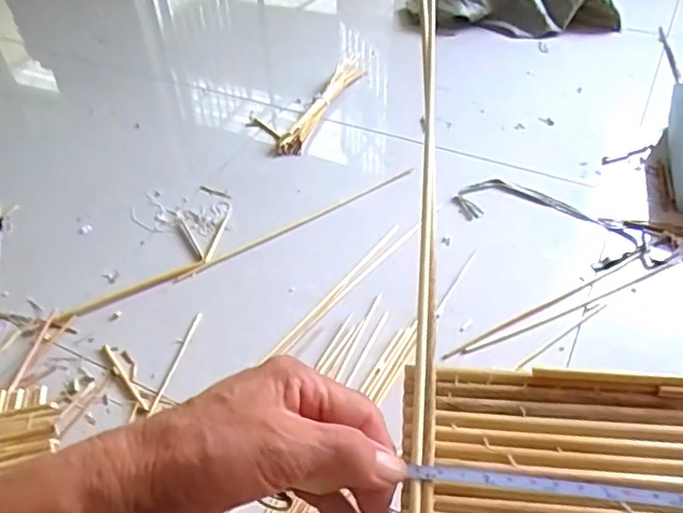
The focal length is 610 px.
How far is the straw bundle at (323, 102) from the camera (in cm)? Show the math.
Endpoints: (358, 60), (282, 155)
Physical size ≈ 28.2 cm
Size in the image = √((358 − 282)² + (155 − 60)²) = 122 px
Distance from the camera = focal length × physical size / size in the image = 610 × 28.2 / 122 = 141.0 cm
